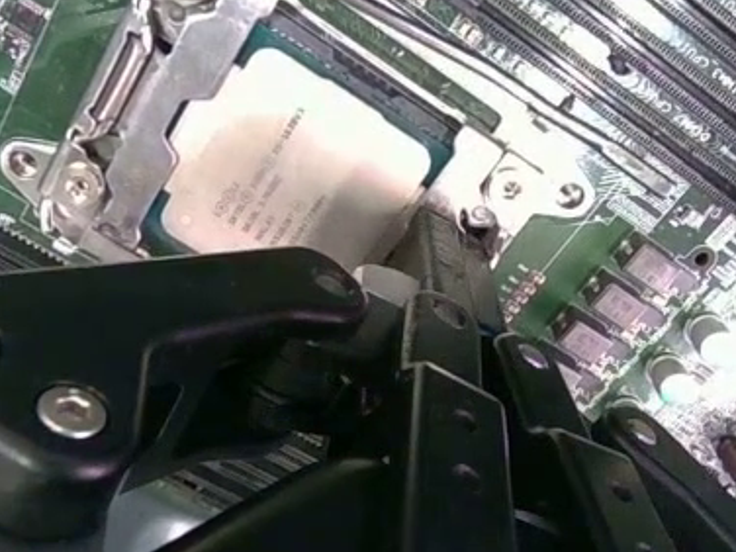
I'm checking: the spot at (598, 368) further than 10 cm from the camera? (yes/no)
=> Yes
I'm checking: the spot at (460, 108) further than 30 cm from the camera? (yes/no)
=> No
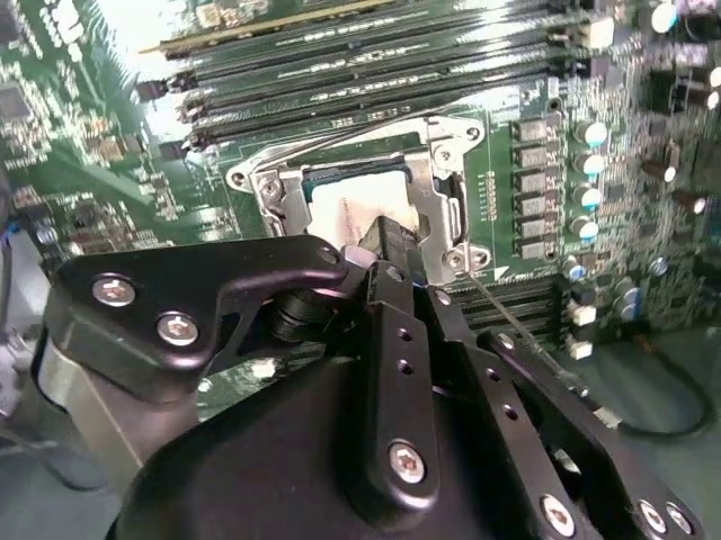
I'm checking: the spot at (549, 88) further than 40 cm from the camera? (yes/no)
=> No
I'm checking: the spot at (392, 421) further than 9.3 cm from the camera? (yes/no)
=> No
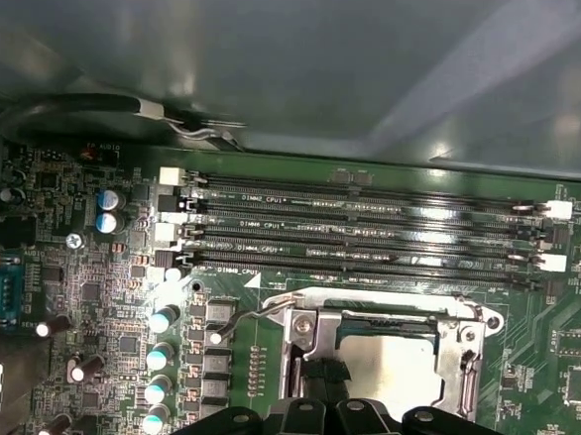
I'm checking: the spot at (271, 292) further than 26 cm from the camera? (yes/no)
=> No
I'm checking: the spot at (128, 57) further than 5 cm from the camera? (yes/no)
=> Yes
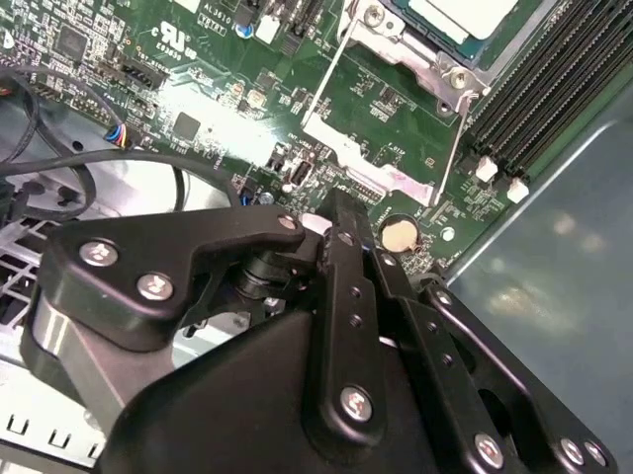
I'm checking: the spot at (453, 247) further than 10 cm from the camera? (yes/no)
=> Yes
I'm checking: the spot at (470, 184) further than 40 cm from the camera? (yes/no)
=> No
